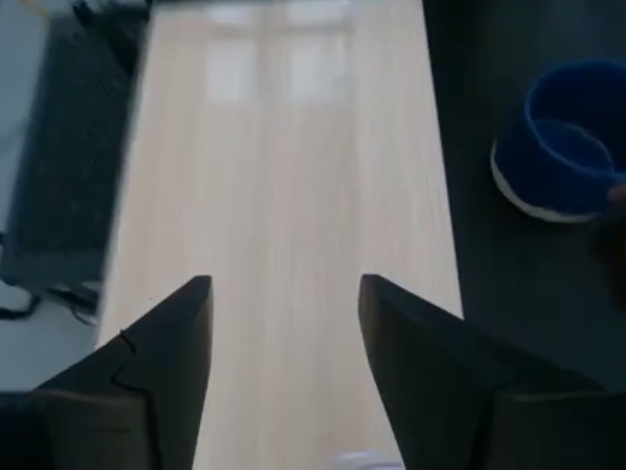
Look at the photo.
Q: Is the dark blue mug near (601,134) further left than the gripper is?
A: No.
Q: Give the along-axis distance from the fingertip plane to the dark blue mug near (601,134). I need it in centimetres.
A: 28.8 centimetres along the approach axis.
